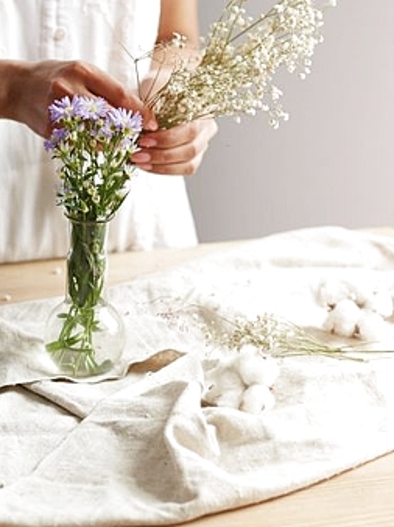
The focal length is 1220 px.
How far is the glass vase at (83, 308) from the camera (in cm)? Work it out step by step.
Endpoints: (84, 221), (84, 379)
Real size ≈ 15.6 cm
Apparent size = 379 - 221 = 158 px
Distance = focal length · real size / apparent size = 1220 · 15.6 / 158 = 120.5 cm
